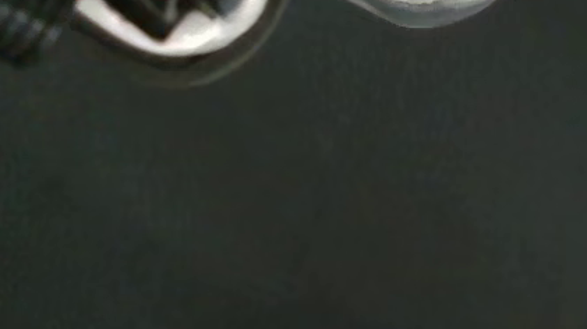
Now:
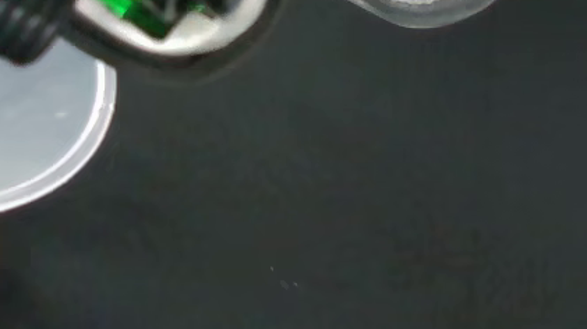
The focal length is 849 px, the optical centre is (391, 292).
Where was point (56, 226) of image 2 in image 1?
out of view
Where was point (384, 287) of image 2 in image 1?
[259, 117]
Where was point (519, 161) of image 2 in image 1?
[428, 33]
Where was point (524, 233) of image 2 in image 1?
[411, 111]
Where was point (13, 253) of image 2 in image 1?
out of view
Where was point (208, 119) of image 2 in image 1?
out of view
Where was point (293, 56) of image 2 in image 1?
out of view
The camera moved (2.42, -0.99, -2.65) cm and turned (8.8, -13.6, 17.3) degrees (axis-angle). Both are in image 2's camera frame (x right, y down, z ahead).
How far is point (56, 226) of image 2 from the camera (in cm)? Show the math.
Match in image 1: out of view, so can't triangulate
Depth by eye ≈ 34.6 cm
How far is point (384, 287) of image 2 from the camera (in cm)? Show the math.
Match in image 1: (259, 117)
Lens distortion: small
Corrected for the turn = (259, 117) rotated by (-8.8, 13.6, -17.3) degrees = (434, 266)
Disparity in x = 434 - 384 = 50 px
Pixels from centre = 434 - 391 = 43 px
Depth = (focal length · move right - pixels from centre · move ahead) / disparity = (849 · 2.42 - 43 · (-2.65)) / 50 = (2054.58 - (-113.95)) / 50 = 2168.53 / 50 = 43.4 cm
